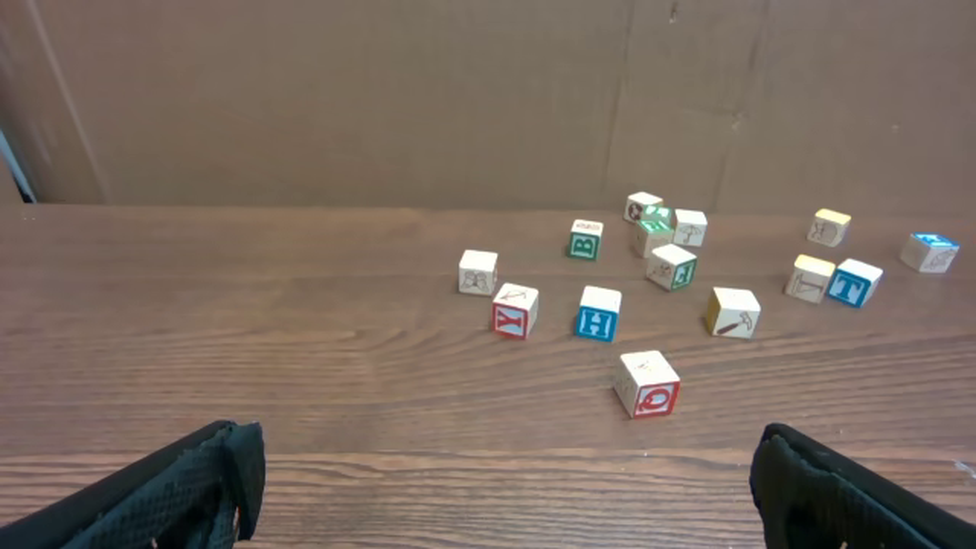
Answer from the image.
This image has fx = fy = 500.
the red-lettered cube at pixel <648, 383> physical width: 0.041 m
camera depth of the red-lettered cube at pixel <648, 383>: 0.312 m
